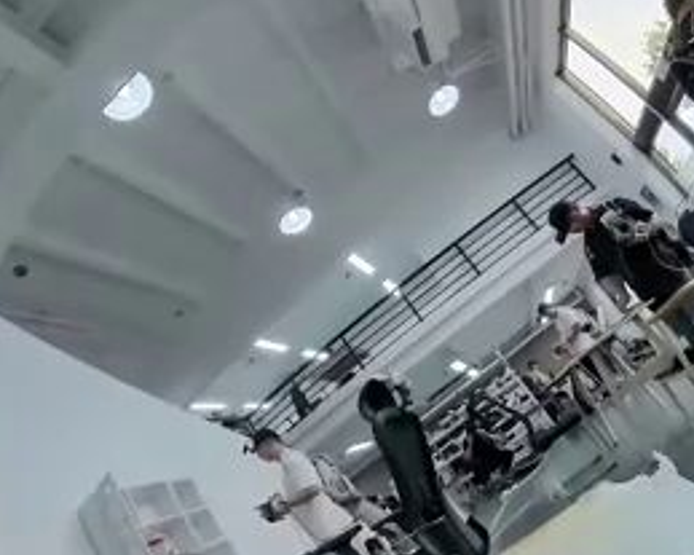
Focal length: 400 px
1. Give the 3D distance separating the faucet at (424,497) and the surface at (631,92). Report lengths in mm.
5824
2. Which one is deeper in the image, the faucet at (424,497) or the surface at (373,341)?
surface at (373,341)
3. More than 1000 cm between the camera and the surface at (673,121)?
no
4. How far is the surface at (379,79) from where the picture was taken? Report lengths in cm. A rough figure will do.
613
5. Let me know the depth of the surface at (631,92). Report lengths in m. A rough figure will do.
4.54
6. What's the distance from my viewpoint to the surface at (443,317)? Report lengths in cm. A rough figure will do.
638
